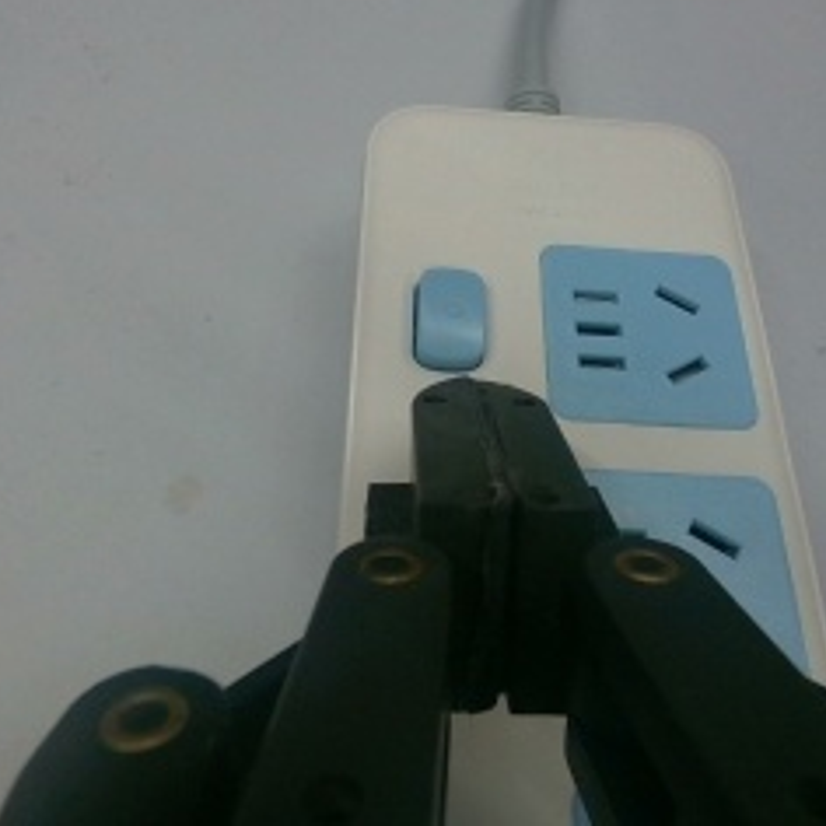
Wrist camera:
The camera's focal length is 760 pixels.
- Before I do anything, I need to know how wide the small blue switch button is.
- 1.1cm
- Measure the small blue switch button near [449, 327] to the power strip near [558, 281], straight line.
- 2.2cm
